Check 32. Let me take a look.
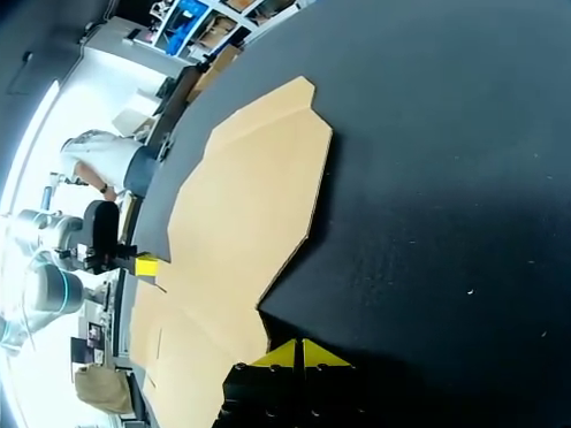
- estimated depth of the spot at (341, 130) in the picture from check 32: 5.3 inches.
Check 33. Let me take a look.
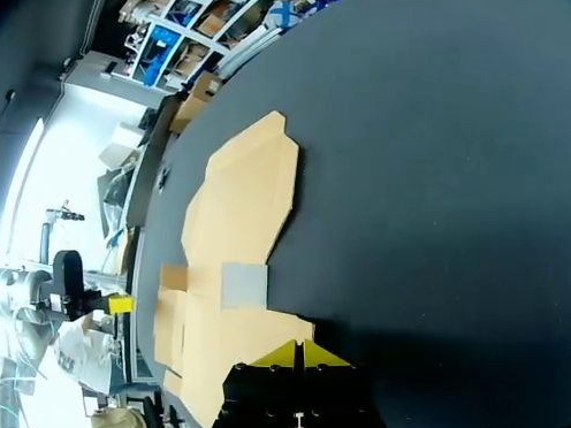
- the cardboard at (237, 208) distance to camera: 10.7 inches.
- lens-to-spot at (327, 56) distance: 9.6 inches.
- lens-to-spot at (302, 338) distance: 5.9 inches.
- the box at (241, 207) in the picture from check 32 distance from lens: 7.1 inches.
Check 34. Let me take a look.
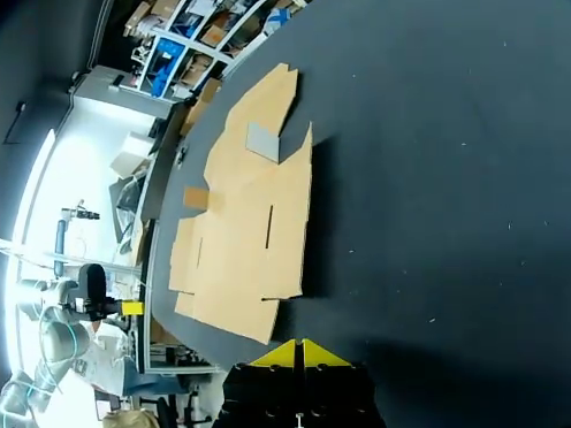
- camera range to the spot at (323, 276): 6.5 inches.
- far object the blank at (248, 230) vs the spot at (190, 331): The spot at (190, 331).
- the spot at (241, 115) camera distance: 15.9 inches.
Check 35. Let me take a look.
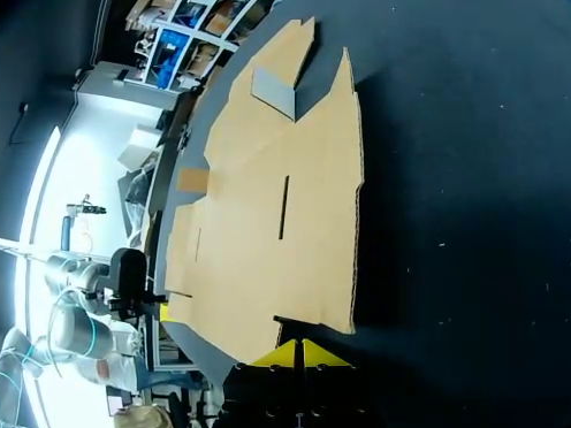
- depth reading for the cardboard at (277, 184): 6.8 inches.
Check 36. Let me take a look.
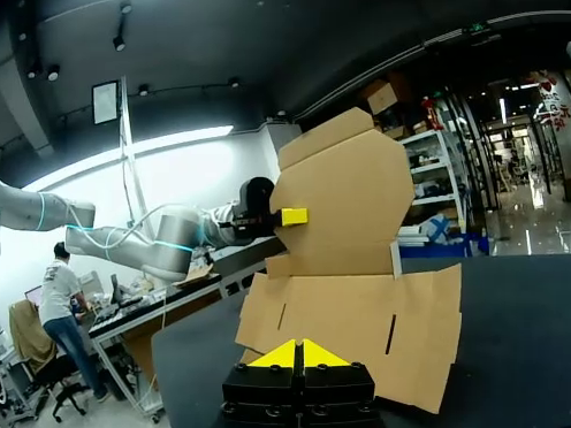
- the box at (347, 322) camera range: 10.7 inches.
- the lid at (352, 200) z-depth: 11.8 inches.
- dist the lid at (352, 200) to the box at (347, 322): 6.1 inches.
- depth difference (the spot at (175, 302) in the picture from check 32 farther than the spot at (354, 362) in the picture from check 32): 5.9 inches.
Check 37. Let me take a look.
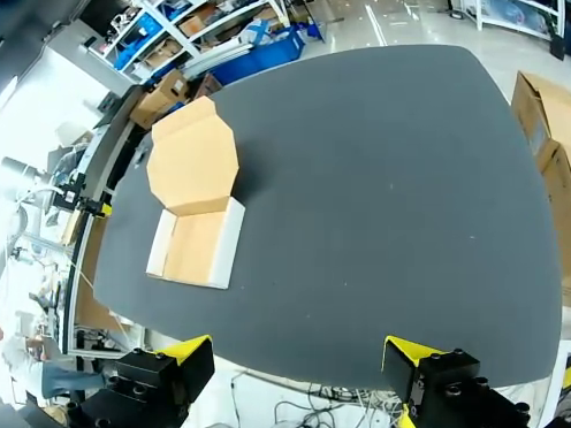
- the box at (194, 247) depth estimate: 17.1 inches.
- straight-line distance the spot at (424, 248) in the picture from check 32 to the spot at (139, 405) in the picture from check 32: 108.9 inches.
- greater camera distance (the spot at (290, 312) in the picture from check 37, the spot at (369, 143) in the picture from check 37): The spot at (369, 143) in the picture from check 37.
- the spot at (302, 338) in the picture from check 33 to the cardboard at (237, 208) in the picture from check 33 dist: 6.6 inches.
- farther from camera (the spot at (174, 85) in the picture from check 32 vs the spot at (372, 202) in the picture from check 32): The spot at (174, 85) in the picture from check 32.
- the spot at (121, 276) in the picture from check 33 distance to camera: 47.0 inches.
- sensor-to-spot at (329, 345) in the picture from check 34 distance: 5.6 inches.
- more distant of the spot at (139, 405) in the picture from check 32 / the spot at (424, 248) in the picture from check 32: The spot at (139, 405) in the picture from check 32.
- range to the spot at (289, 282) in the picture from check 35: 5.1 inches.
